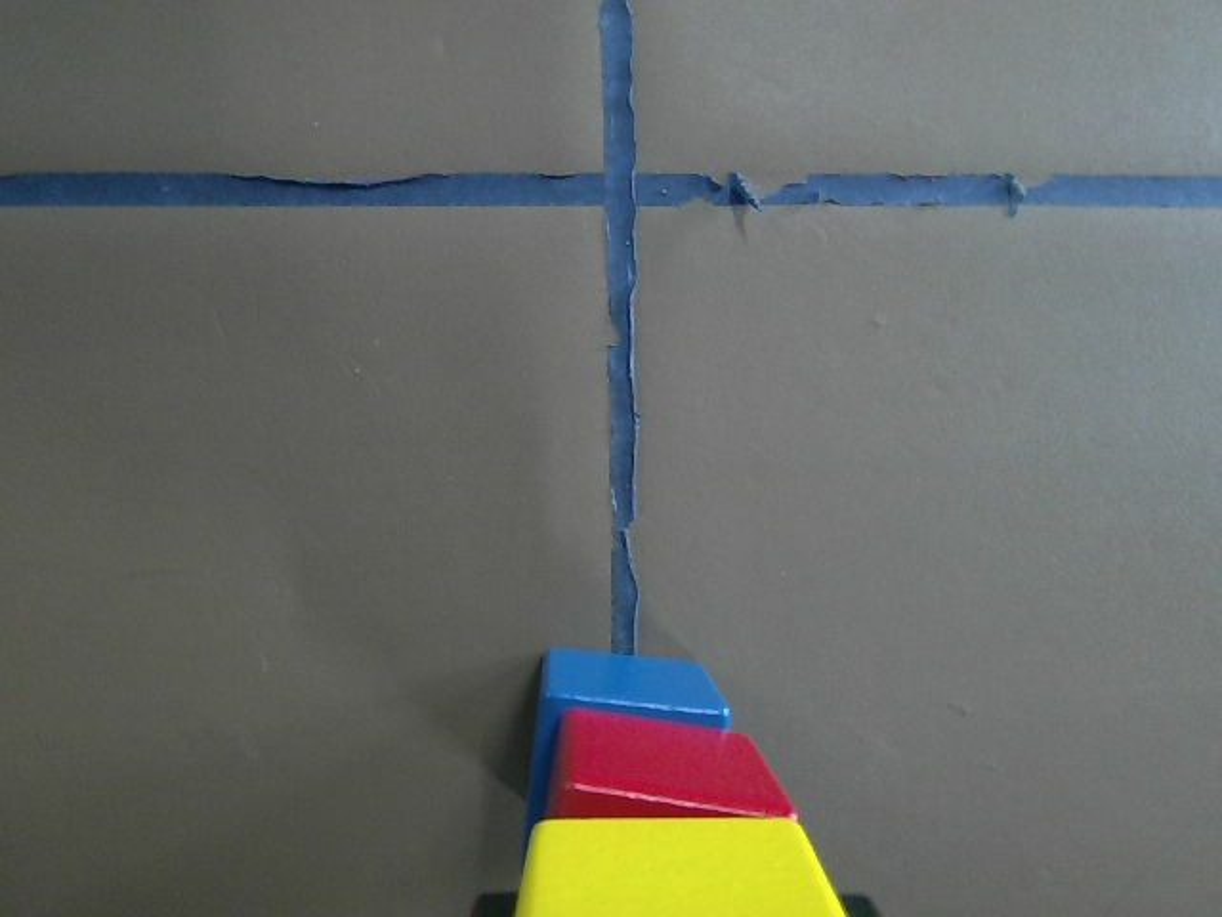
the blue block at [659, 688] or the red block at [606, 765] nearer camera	the red block
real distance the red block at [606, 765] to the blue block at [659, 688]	51 mm
